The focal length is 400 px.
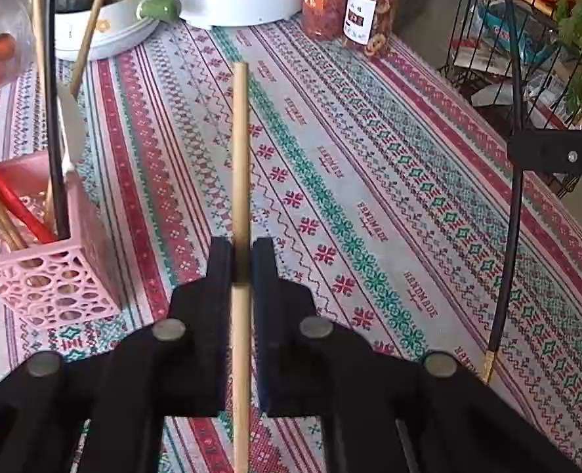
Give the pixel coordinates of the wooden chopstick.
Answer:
[239, 169]

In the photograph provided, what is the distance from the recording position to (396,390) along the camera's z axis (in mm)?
74

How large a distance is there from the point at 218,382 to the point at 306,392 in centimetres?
1.7

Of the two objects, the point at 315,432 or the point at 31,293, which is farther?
the point at 315,432

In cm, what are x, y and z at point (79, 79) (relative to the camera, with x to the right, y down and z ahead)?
(-11.7, -8.4, 18.9)

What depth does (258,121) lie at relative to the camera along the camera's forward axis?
0.370 m

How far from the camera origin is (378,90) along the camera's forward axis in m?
0.410

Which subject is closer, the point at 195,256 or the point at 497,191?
the point at 195,256

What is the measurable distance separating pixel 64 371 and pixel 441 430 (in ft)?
0.224

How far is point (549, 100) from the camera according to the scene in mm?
445

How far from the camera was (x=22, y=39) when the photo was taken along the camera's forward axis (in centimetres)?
39.4

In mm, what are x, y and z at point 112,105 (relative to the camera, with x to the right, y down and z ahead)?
(-179, -127, 361)

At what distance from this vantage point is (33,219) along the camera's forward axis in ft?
0.680

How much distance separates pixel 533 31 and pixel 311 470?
0.536m

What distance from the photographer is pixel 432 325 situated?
10.77 inches

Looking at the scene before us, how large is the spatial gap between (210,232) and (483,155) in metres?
0.269

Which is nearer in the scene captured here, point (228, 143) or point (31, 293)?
point (31, 293)

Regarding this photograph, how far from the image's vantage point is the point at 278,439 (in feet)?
0.744
